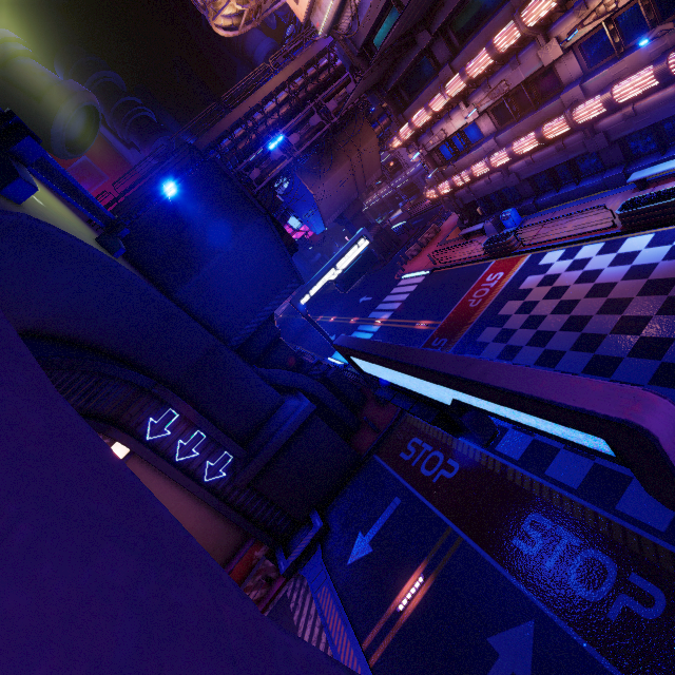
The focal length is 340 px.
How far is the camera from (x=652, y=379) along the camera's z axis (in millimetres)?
9484

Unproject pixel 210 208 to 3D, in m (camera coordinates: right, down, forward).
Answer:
(-4.88, -4.96, 12.97)

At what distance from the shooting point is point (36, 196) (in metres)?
6.91

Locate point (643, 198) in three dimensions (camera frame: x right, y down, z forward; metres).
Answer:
(12.57, -5.69, 13.84)

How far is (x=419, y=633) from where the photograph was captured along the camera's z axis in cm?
893

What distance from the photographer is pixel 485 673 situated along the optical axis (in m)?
7.44

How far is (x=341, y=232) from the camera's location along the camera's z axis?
70375mm

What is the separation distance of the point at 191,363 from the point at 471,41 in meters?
20.6

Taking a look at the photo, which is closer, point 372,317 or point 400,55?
point 400,55

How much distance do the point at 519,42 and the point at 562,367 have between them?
1516 cm

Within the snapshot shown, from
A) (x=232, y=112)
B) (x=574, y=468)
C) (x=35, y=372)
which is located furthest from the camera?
(x=232, y=112)

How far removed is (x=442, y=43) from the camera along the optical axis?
1842 cm

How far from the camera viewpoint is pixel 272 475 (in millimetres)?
14406

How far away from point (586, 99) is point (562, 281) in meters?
8.33

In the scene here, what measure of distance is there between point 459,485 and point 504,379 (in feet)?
32.9

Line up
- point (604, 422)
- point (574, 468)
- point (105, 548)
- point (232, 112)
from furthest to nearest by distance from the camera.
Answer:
point (232, 112), point (574, 468), point (604, 422), point (105, 548)

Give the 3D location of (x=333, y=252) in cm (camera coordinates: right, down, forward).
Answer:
(-76, -1737, 6906)

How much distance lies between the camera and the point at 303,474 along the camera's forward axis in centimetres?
1488

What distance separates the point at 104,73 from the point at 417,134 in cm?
5621

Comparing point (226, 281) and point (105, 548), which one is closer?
point (105, 548)

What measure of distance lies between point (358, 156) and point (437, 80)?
1441 cm

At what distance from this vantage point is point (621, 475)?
8344mm
